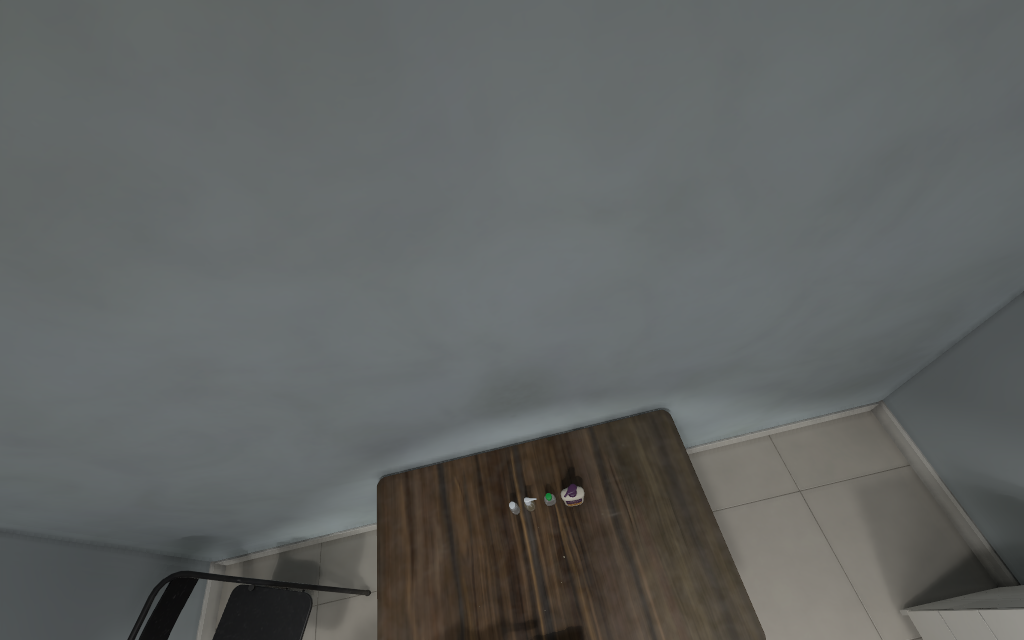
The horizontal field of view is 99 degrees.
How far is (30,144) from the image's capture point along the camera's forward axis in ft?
1.782

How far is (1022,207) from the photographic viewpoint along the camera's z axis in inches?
41.40

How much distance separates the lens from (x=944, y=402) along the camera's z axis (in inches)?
71.91

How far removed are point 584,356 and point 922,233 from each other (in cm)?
87.2

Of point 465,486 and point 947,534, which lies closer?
point 465,486

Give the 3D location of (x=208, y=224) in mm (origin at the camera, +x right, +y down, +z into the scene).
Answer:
(-473, -149, 679)

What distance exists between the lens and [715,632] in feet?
4.144

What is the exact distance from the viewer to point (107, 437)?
1.118 m

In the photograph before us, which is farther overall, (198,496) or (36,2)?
(198,496)

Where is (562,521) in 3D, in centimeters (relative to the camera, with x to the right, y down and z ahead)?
(17.3, 69.0, 149.4)

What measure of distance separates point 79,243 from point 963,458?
2857mm

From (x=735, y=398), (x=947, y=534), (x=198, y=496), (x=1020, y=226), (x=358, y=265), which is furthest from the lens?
(x=947, y=534)

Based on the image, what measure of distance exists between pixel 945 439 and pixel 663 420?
1317 millimetres

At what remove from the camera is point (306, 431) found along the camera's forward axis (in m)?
1.294

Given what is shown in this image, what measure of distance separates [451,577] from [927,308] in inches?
70.29

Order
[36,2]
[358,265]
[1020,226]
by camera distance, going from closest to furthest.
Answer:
[36,2] → [358,265] → [1020,226]

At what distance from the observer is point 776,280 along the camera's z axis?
1109 millimetres

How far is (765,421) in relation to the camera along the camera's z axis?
208.4 centimetres

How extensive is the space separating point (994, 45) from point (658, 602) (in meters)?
1.472

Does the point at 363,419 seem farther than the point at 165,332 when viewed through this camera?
Yes

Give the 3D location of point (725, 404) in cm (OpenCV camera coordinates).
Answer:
(87.5, 34.6, 178.6)

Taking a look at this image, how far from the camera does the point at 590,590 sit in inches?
53.93

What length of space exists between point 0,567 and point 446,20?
219.9 cm
